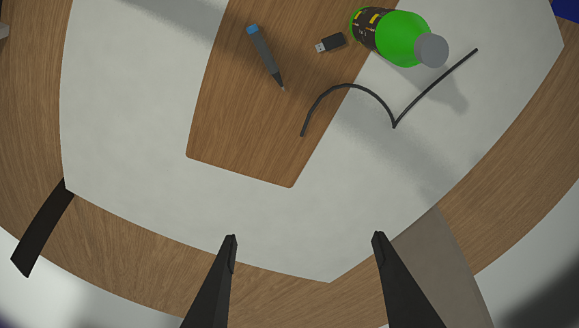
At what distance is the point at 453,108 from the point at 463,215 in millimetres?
2104

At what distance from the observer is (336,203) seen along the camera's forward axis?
1.707 ft

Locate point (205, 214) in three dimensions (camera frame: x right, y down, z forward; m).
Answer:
(-0.193, 0.116, 0.527)

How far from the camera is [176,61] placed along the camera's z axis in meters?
0.319

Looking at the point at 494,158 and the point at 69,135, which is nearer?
the point at 69,135

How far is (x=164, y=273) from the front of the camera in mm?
2270

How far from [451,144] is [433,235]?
1.217 meters

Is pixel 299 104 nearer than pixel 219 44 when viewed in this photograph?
No

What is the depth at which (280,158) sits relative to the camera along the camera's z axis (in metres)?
0.437

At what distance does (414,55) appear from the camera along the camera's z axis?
184 mm

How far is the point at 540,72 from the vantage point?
0.316 m

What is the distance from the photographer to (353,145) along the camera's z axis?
0.428 metres

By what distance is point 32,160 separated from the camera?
4.163 feet

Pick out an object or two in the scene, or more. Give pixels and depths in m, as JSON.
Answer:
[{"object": "plug", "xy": [330, 42], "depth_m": 0.309}, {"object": "marker", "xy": [265, 53], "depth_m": 0.309}, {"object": "bottle", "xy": [398, 37], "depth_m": 0.187}]

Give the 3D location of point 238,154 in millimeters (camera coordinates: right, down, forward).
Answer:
(-91, -18, 428)

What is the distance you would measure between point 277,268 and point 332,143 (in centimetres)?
45.0

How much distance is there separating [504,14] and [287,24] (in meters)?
0.406

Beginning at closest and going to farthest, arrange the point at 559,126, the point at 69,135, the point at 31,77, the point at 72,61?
the point at 72,61, the point at 69,135, the point at 31,77, the point at 559,126
